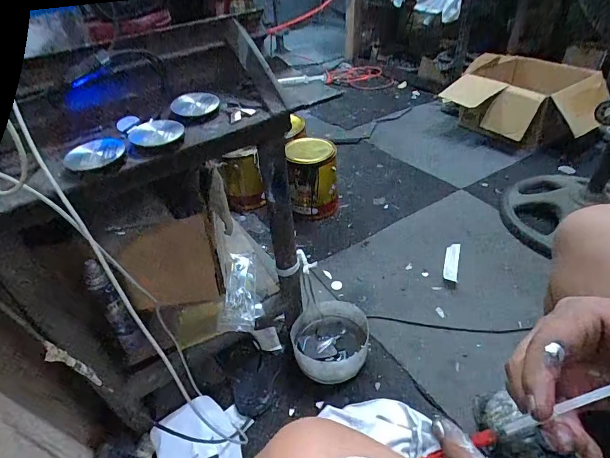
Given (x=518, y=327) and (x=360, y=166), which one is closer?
(x=518, y=327)

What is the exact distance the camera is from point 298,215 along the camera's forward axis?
3.665 ft

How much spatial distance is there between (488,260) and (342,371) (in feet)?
1.74

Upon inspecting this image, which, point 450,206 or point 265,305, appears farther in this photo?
point 450,206

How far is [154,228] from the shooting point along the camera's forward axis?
0.62 m

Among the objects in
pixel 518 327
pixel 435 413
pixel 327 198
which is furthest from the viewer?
pixel 327 198

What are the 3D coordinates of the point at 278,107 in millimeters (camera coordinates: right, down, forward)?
(-33, -148, 459)

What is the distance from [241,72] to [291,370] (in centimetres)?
58.8

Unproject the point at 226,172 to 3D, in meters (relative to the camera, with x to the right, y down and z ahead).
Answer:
(-0.226, -0.163, 1.095)

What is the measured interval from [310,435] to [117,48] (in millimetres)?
419

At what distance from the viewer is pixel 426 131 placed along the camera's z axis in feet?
5.20

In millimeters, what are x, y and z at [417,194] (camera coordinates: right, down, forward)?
(398, -123, 1337)

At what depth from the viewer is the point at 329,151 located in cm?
107.2

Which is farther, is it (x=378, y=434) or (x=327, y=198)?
(x=327, y=198)

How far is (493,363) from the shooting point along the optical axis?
771mm

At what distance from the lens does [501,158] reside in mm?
1560

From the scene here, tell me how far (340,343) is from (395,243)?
0.36 m

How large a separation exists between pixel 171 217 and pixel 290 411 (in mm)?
429

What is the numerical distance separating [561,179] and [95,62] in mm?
1330

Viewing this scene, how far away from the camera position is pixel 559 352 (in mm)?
224

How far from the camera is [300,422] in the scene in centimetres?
31.4

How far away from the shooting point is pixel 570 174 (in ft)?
4.15

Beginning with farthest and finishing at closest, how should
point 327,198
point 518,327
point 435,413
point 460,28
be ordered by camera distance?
point 460,28, point 327,198, point 518,327, point 435,413
